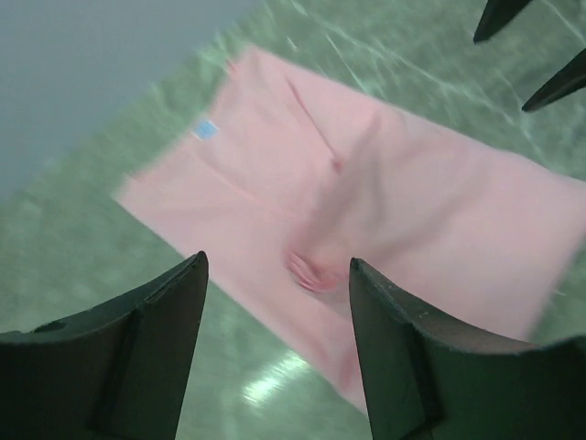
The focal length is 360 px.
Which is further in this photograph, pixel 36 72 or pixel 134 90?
pixel 134 90

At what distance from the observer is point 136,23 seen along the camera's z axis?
15.37 inches

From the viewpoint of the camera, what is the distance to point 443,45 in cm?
36.6

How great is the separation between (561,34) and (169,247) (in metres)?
0.435

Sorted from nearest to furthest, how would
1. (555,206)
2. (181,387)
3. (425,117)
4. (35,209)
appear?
(181,387) < (555,206) < (425,117) < (35,209)

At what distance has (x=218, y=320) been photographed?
1.089ft

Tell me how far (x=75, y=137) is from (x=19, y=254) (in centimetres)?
15.4

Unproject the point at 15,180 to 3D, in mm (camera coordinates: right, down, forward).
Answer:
(-348, -53, 446)

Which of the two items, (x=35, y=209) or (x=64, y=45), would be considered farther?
(x=35, y=209)

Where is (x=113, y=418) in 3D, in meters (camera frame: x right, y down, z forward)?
(-0.037, 0.041, 0.075)

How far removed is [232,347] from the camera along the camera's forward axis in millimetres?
321

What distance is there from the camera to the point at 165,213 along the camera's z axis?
0.381 metres

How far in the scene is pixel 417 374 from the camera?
0.225 ft

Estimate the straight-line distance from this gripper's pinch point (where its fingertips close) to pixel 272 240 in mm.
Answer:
195

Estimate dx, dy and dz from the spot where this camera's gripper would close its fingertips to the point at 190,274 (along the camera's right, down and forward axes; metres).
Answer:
(-0.030, 0.001, -0.023)

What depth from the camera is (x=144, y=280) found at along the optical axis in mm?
363

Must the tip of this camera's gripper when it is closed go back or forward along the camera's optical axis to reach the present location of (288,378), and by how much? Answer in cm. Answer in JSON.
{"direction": "forward", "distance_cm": 15.3}

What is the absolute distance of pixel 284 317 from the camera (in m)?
0.318

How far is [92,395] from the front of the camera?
0.065 meters

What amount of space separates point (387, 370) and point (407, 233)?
0.236 metres

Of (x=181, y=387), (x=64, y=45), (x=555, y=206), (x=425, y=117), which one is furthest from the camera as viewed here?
(x=64, y=45)

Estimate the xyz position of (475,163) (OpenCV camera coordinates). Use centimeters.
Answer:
(15.7, -5.0, 30.3)

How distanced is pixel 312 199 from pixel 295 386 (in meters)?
0.167

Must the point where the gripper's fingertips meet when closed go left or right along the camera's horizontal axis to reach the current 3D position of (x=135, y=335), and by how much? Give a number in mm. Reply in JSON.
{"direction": "left", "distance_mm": 30}

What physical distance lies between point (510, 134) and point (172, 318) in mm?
335

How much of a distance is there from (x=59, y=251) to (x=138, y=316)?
1.268 feet

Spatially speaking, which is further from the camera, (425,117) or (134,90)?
(134,90)
